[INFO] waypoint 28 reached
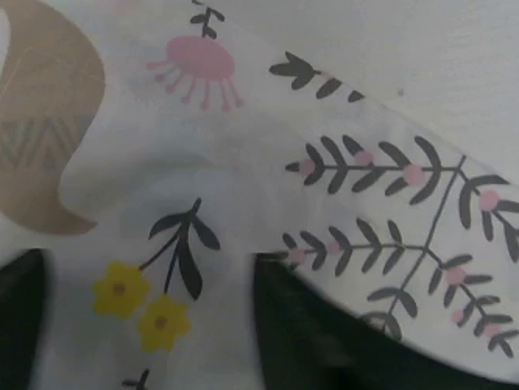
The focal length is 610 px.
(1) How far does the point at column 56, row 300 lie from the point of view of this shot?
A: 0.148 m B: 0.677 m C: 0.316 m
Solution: A
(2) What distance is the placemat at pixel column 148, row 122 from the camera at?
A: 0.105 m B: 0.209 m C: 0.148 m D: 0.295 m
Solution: C
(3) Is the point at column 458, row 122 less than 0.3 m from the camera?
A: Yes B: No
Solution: A
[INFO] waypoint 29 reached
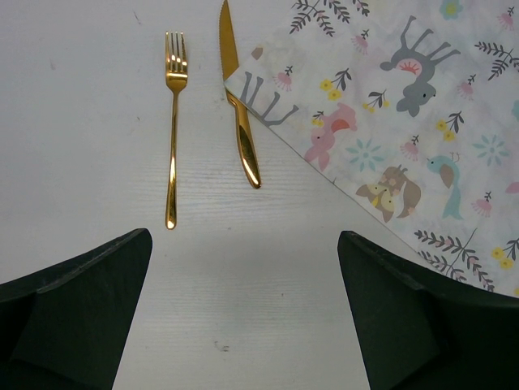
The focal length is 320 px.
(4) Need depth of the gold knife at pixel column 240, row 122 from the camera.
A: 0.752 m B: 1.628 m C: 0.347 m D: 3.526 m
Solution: C
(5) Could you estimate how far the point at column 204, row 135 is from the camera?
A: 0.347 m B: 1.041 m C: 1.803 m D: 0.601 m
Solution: A
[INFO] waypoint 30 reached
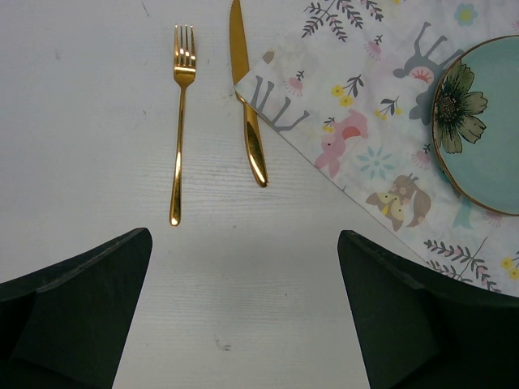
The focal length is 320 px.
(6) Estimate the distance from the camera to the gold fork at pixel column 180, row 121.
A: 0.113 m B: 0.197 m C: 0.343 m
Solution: C
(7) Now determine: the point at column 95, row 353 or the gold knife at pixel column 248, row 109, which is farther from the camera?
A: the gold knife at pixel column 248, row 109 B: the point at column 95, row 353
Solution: A
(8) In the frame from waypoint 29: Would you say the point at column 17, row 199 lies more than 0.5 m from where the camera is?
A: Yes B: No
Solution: B
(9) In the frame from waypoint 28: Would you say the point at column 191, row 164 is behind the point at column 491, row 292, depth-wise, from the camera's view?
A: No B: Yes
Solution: A
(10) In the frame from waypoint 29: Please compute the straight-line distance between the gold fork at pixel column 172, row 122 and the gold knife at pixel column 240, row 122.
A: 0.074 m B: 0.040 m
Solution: A
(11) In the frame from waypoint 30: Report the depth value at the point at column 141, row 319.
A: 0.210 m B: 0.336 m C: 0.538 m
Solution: B
